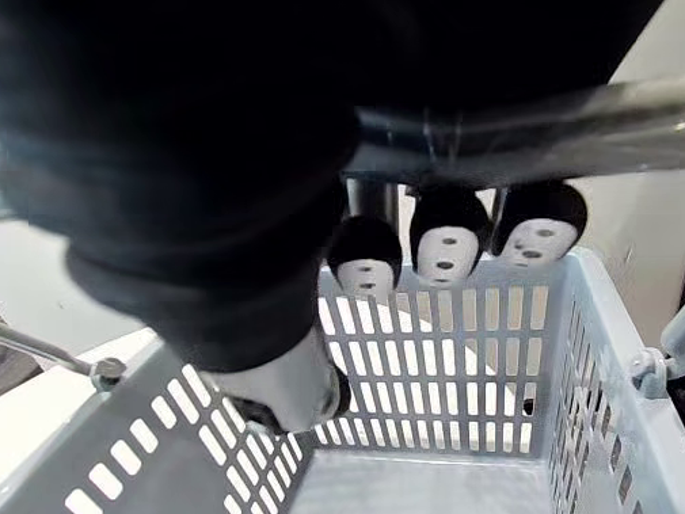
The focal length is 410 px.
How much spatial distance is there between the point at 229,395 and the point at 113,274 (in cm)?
3.7

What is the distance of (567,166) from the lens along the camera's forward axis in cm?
6.6

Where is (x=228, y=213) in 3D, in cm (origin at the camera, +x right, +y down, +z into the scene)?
(-1.5, -0.6, 5.5)

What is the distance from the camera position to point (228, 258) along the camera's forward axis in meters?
0.06

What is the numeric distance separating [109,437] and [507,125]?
8.14 inches

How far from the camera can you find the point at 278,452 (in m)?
0.30

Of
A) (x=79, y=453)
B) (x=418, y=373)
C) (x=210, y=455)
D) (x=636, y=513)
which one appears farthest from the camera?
(x=418, y=373)

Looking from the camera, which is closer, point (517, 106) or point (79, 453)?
point (517, 106)

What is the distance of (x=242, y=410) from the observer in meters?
0.09

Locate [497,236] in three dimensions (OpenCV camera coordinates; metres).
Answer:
(0.035, -0.005, 0.093)

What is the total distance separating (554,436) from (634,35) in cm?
26.2

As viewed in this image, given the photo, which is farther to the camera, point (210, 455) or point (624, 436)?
point (210, 455)

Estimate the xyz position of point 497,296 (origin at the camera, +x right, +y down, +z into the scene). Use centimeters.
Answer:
(9.7, 2.5, 25.0)

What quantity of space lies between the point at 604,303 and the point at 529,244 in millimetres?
109

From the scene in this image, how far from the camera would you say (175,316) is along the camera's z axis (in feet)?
0.21

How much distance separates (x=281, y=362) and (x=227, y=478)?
0.21 metres

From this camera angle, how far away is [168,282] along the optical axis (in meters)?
0.06

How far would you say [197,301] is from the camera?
6.3 cm

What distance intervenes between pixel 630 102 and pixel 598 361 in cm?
13.6

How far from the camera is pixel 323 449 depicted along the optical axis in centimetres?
34.2

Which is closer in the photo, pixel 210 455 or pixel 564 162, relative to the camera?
pixel 564 162

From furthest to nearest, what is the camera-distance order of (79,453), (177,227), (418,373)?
1. (418,373)
2. (79,453)
3. (177,227)

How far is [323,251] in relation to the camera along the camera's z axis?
70 mm
